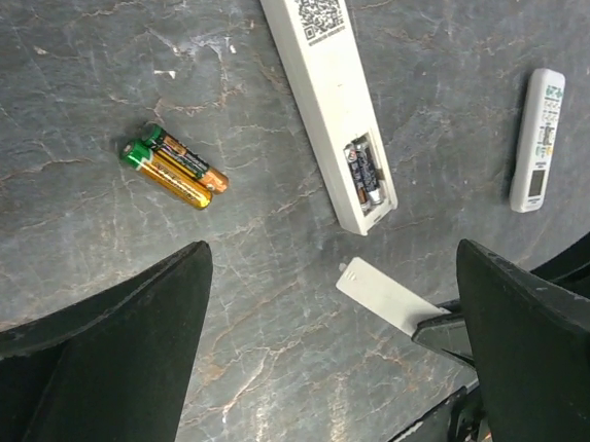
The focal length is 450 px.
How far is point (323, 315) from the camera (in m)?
0.284
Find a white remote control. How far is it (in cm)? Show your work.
Pixel: (545, 95)
Opposite edges: (523, 211), (549, 70)
Span in the image = √((549 - 523)² + (211 - 70)²) = 143 px
True span ≈ 12.9 cm
Distance = focal length · true span / span in the image = 450 · 12.9 / 143 = 40.6 cm
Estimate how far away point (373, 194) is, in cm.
26.4
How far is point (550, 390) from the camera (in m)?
0.085
